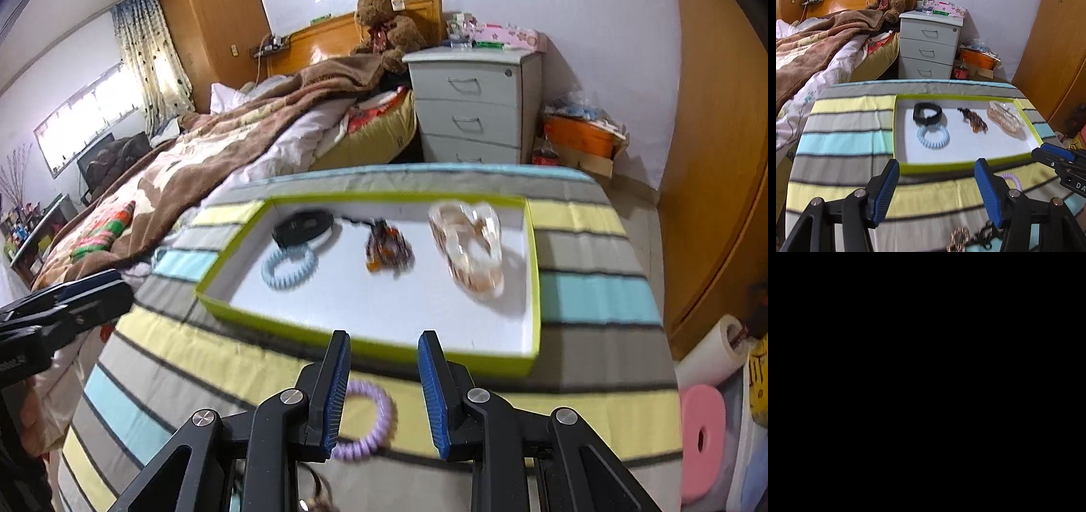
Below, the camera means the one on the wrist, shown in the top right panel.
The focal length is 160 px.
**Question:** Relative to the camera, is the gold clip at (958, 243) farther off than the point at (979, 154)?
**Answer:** no

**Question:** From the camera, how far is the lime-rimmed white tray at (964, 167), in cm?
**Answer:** around 23.1 cm

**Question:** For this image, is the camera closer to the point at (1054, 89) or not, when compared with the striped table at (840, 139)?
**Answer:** no

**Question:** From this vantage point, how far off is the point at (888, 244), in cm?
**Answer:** around 15.2 cm

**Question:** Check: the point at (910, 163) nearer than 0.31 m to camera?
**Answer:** yes

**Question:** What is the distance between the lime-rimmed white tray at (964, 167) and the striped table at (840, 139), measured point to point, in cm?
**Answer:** around 21.3 cm

